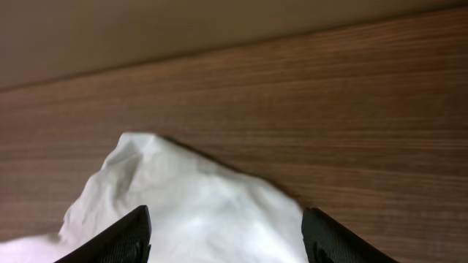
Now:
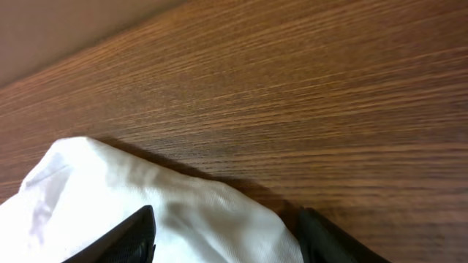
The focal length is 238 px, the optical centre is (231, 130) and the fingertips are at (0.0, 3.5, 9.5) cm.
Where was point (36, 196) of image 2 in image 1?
[117, 174]
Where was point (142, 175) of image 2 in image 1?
[206, 168]
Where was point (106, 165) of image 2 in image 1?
[175, 157]
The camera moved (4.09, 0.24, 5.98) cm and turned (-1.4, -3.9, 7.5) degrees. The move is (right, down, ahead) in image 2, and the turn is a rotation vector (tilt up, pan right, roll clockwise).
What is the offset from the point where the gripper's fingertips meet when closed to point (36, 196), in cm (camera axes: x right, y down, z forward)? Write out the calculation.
Match in image 1: (117, 174)
Lens distortion: small
Corrected for the turn = (117, 174) rotated by (1.4, 3.9, -7.5) degrees = (143, 180)
Shift in x = 143 − 36 = 107 px
Pixels from centre = 143 − 231 = -88 px
Depth = (focal length × move right − pixels from centre × move ahead) ÷ shift = (238 × 4.09 − (-88) × 5.98) ÷ 107 = (973.42 − (-526.24)) ÷ 107 = 1499.66 ÷ 107 = 14.0 cm
Right of the camera = (x − centre x) × depth ÷ focal length = (36 − 231) × 14.0 ÷ 238 = -11.5 cm
Down from the camera = (y − centre y) × depth ÷ focal length = (196 − 130) × 14.0 ÷ 238 = 3.9 cm
From the fingertips = (right, down, depth) − fingertips = (-11.5, 3.9, 14.0) − (0.0, 3.5, 9.5) = (-11.5, 0.4, 4.5) cm
Would the fingertips close on that exact spot? no
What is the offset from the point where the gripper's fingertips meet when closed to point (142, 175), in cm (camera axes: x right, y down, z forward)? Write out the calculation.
Match in image 1: (206, 168)
Lens distortion: small
Corrected for the turn = (206, 168) rotated by (1.4, 3.9, -7.5) degrees = (227, 164)
Shift in x = 227 − 142 = 85 px
Pixels from centre = 227 − 231 = -4 px
Depth = (focal length × move right − pixels from centre × move ahead) ÷ shift = (238 × 4.09 − (-4) × 5.98) ÷ 85 = (973.42 − (-23.92)) ÷ 85 = 997.34 ÷ 85 = 11.7 cm
Right of the camera = (x − centre x) × depth ÷ focal length = (142 − 231) × 11.7 ÷ 238 = -4.4 cm
Down from the camera = (y − centre y) × depth ÷ focal length = (175 − 130) × 11.7 ÷ 238 = 2.2 cm
From the fingertips = (right, down, depth) − fingertips = (-4.4, 2.2, 11.7) − (0.0, 3.5, 9.5) = (-4.4, -1.3, 2.2) cm
Would the fingertips close on that exact spot? no
